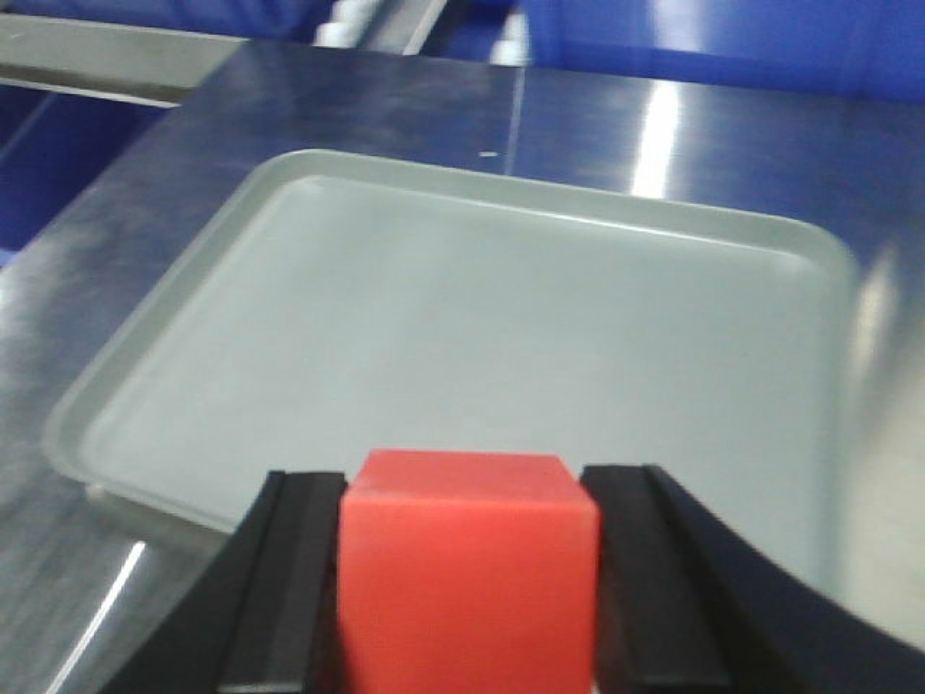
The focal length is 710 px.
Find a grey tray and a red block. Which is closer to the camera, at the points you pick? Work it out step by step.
Grey tray: at (364, 302), depth ≈ 37.6 cm
Red block: at (467, 563), depth ≈ 9.1 cm
Comparison: 9.1 < 37.6
Closer: red block
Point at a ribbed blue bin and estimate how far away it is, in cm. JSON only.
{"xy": [833, 46], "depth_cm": 44.4}
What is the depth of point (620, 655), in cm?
8.3
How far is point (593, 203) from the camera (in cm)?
39.6
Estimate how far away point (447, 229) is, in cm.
40.6
